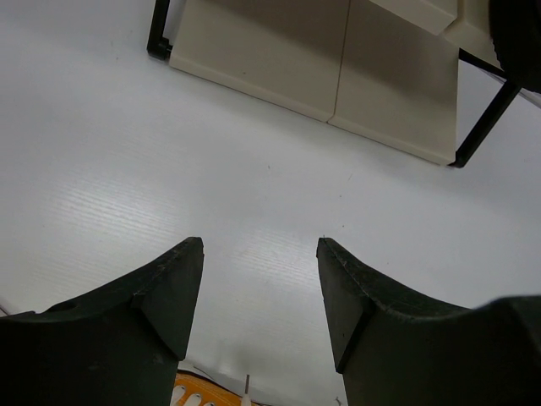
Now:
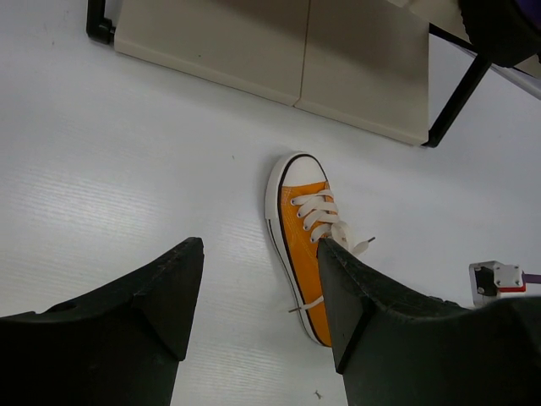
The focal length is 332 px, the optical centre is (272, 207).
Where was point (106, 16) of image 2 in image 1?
[164, 36]
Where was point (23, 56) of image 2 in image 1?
[92, 69]
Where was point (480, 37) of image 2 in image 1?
[511, 64]
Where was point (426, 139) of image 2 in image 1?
[453, 160]
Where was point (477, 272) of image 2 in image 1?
moved
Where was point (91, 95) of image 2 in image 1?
[146, 104]
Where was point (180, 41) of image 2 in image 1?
[228, 59]
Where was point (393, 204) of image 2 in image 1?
[418, 220]
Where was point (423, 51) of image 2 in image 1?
[453, 75]
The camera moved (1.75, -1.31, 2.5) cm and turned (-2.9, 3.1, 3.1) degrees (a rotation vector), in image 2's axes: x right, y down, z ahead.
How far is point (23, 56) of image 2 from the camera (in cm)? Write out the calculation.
Match in image 1: (92, 69)
Lens distortion: small
Corrected for the turn = (92, 69) rotated by (2.9, -3.1, -3.1) degrees = (55, 55)
Shift in x = 55 − 23 = 32 px
Pixels from centre = 55 − 272 = -217 px
Depth = (focal length × move right − pixels from centre × move ahead) / shift = (332 × 1.75 − (-217) × 2.5) / 32 = (581 − (-542.5)) / 32 = 1123.5 / 32 = 35.1 cm
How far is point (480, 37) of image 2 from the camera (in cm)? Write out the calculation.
Match in image 1: (511, 64)
Lens distortion: small
Corrected for the turn = (511, 64) rotated by (2.9, -3.1, -3.1) degrees = (482, 37)
Shift in x = 482 − 480 = 2 px, too small to triangulate
Estimated depth ≈ 25.2 cm
